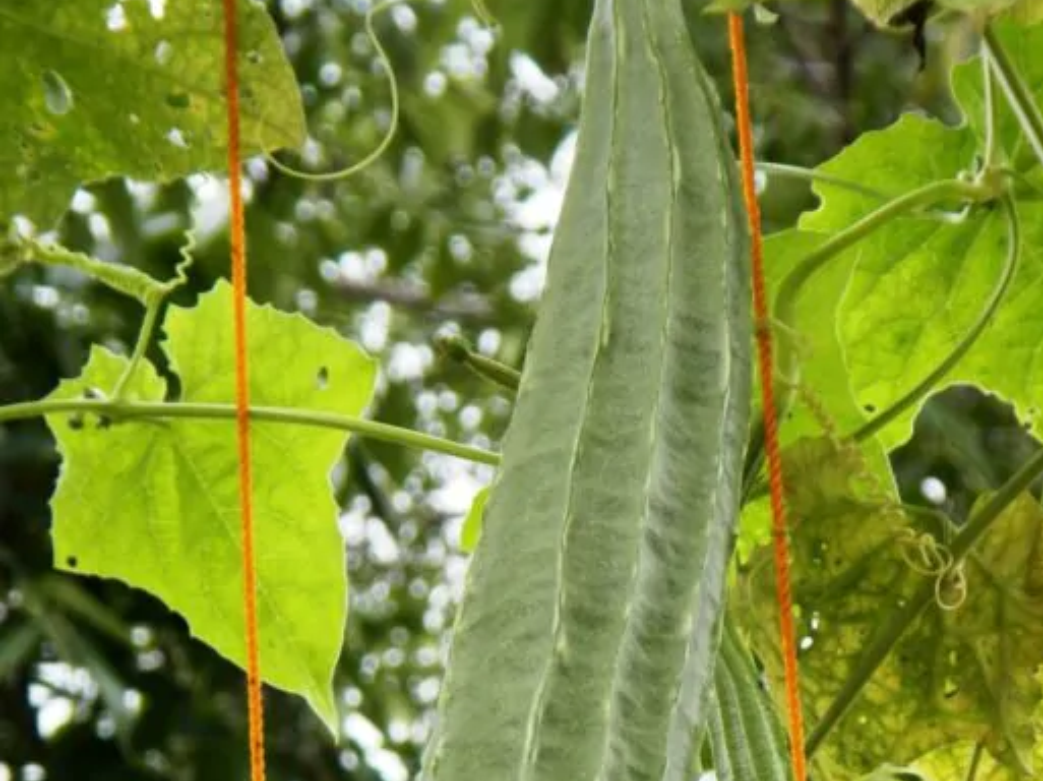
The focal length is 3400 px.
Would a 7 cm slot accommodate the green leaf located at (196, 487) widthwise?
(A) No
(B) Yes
A

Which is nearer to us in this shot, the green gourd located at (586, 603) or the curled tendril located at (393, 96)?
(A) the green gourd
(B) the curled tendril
A

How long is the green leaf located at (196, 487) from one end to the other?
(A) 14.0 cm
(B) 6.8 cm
A

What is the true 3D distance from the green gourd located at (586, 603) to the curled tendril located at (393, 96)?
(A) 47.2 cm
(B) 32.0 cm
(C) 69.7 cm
B

